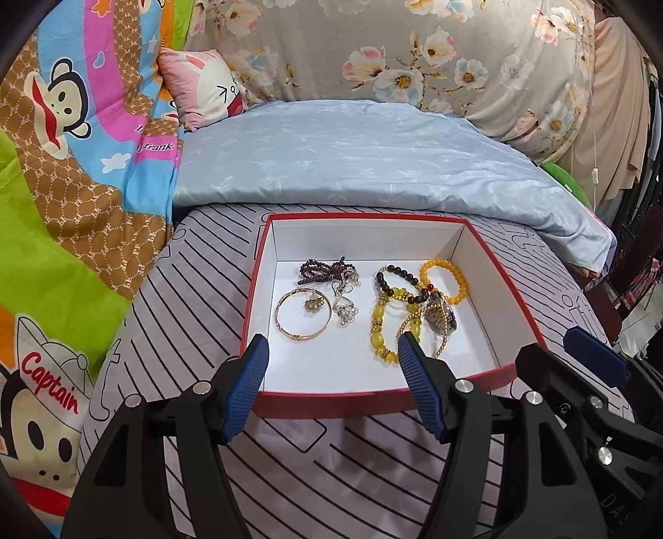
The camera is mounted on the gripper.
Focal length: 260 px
How far is it from pixel (500, 162) over to pixel (370, 114) in cm? Round it. Answer in a sentence. -> Measured in 3D, the distance from pixel (500, 162) to pixel (370, 114) is 52 cm.
I'm trying to figure out if pixel (301, 101) or pixel (388, 167) is closer to the camera. Which? Answer in a sentence. -> In the depth comparison of pixel (301, 101) and pixel (388, 167), the closer one is pixel (388, 167).
Please give distance of pixel (301, 101) from pixel (348, 407). Report lengths in cm. Round it. Tell me briefly. -> From pixel (301, 101) to pixel (348, 407) it is 110 cm.
If I'm looking through this camera, how far away is pixel (190, 89) in cm? Round it. Answer in a sentence. -> As far as I can tell, pixel (190, 89) is 58 cm from the camera.
Could you figure out which of pixel (405, 221) and pixel (500, 162) is farther away? Answer in a sentence. -> As for pixel (405, 221) and pixel (500, 162), the farther away is pixel (500, 162).
Pixel (370, 114) is further than pixel (348, 407) by how much in cm? Round it. Answer in a sentence. -> Pixel (370, 114) is more remote from the camera than pixel (348, 407) by 71 cm.
